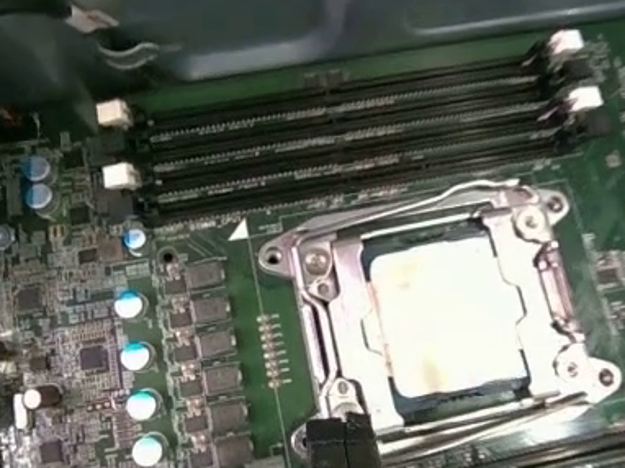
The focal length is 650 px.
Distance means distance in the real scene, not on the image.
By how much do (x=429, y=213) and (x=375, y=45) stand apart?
6.1cm

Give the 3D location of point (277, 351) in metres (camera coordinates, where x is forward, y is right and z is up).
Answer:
(0.199, -0.011, -0.035)

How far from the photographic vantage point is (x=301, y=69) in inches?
8.56

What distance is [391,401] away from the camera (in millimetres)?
191

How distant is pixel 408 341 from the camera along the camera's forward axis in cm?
19.4

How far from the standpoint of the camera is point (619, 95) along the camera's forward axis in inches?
8.86

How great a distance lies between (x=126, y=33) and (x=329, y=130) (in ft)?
0.23

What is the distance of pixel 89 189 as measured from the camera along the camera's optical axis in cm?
20.4

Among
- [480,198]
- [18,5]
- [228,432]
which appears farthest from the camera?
[480,198]

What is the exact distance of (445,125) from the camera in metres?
0.22

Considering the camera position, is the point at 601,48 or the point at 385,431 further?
the point at 601,48

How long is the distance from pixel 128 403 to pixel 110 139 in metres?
0.08

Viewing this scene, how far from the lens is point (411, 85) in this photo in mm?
217

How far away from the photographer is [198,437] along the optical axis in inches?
7.52

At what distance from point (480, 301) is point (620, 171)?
2.80 inches

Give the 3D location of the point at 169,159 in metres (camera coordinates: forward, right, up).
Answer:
(0.205, -0.046, 0.024)

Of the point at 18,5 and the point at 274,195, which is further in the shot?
the point at 274,195

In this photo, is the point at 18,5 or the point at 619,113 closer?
the point at 18,5

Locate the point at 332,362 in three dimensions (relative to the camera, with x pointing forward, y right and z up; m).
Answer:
(0.194, 0.006, -0.038)

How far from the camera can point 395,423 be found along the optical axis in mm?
191

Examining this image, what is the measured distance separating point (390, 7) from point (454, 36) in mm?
34

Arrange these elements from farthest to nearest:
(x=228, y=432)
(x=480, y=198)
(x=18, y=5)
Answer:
(x=480, y=198)
(x=228, y=432)
(x=18, y=5)

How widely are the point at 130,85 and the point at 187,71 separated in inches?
0.76
